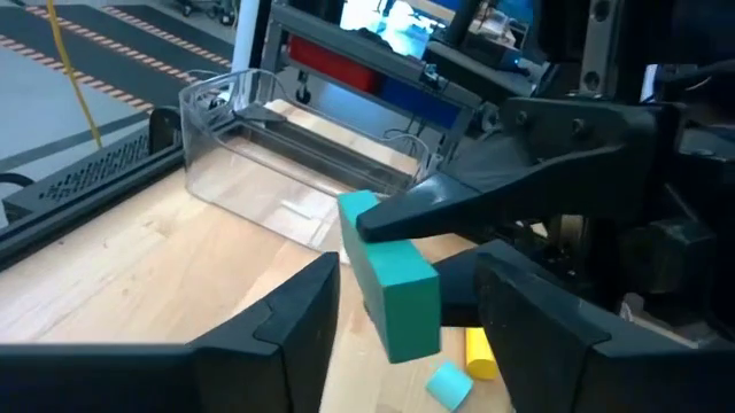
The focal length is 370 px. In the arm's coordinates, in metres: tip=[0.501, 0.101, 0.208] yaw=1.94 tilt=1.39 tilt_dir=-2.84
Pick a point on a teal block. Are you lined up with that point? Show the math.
Teal block: pixel (392, 286)
Where the gripper would land if lowered vertically: (404, 274)
Error right in the image: about -0.008 m
Error up in the image: about -0.017 m
Image right, in the arm's axes = (cos(yaw), sin(yaw)) = (cos(1.94), sin(1.94)) = (-0.361, 0.933)
Image up, in the arm's axes = (-sin(yaw), cos(yaw)) = (-0.933, -0.361)
Move = error right * image right + error up * image up = -0.008 * (-0.361, 0.933) + (-0.017) * (-0.933, -0.361) = (0.019, -0.001) m
New position = tip + move = (0.501, 0.101) + (0.019, -0.001) = (0.520, 0.100) m
Distance to move = sqrt(0.019^2 + (-0.001)^2) = 0.019 m
Lined up (within 0.02 m)? 0.019 < 0.02, so yes
